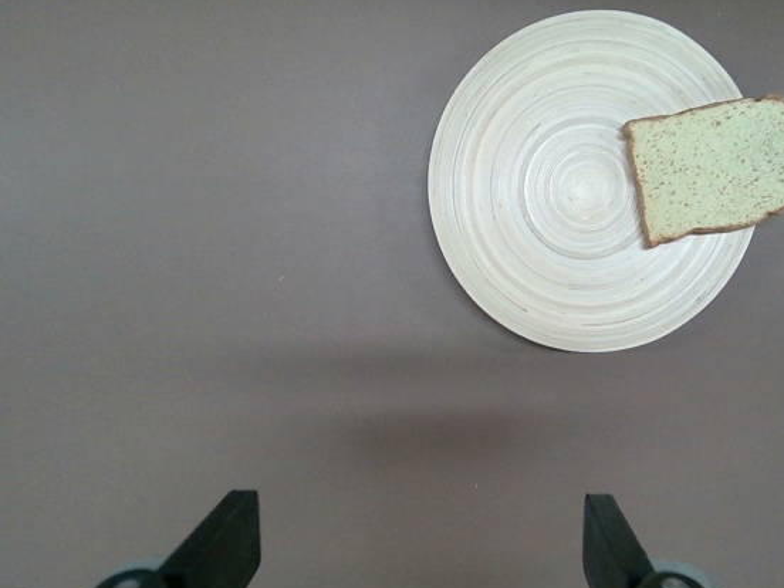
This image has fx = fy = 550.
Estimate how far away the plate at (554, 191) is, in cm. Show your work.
Real size ~ 30.1 cm
Edges: (570, 13), (606, 351)
Size in the image = sqrt((606 - 570)**2 + (351 - 13)**2) = 340 px
Depth = focal length * real size / size in the image = 550 * 30.1 / 340 = 48.7 cm
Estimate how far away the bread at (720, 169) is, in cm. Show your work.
Real size ~ 11.1 cm
Edges: (708, 105), (733, 230)
Size in the image = sqrt((733 - 708)**2 + (230 - 105)**2) = 127 px
Depth = focal length * real size / size in the image = 550 * 11.1 / 127 = 48.1 cm
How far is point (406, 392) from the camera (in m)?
0.540
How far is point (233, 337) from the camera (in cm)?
52.9
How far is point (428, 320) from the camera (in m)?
0.535
